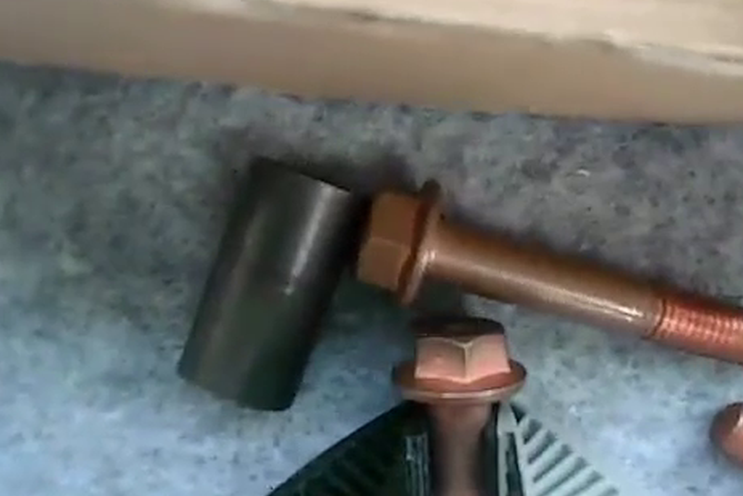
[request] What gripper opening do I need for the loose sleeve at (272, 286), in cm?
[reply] about 1.6 centimeters
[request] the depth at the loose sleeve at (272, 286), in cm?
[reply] about 10.0 centimeters
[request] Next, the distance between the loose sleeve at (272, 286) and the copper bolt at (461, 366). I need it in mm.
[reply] about 28 millimeters
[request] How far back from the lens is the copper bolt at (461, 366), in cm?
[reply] about 10.0 centimeters
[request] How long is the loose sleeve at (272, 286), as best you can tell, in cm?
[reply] about 3.3 centimeters
